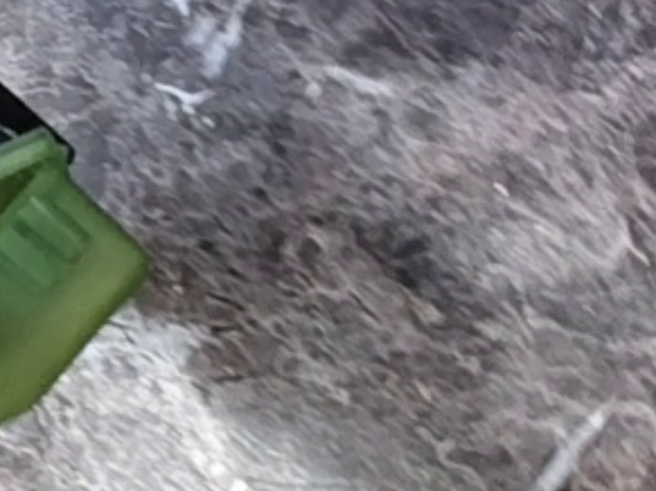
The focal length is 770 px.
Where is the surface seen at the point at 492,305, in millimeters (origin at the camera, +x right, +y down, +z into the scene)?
(31, 12, 144)

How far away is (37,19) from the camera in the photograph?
0.226 m

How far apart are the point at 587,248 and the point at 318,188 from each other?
0.059m

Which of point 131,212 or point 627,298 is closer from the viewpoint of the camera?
point 627,298

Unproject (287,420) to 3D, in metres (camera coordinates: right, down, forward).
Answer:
(-0.008, 0.036, 0.156)

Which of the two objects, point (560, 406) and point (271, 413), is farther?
point (271, 413)

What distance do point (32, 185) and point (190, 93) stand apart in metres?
0.100

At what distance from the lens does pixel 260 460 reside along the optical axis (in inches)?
6.15

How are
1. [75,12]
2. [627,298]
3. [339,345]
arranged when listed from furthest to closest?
[75,12] → [339,345] → [627,298]

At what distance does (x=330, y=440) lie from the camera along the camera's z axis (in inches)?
5.95

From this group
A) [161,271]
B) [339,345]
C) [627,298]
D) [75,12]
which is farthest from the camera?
[75,12]

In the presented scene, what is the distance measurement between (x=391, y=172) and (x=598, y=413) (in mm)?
65

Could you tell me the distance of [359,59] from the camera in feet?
0.558

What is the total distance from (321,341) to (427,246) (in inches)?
1.13

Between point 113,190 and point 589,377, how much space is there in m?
0.124

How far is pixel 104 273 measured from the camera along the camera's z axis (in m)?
0.100

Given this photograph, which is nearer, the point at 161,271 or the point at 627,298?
the point at 627,298

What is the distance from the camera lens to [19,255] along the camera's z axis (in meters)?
0.093

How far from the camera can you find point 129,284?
4.07 inches

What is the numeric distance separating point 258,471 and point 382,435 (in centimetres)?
2.8

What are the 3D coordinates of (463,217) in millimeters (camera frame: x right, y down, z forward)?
(27, -5, 151)

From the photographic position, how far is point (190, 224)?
0.588 ft

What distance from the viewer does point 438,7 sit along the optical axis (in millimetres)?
165
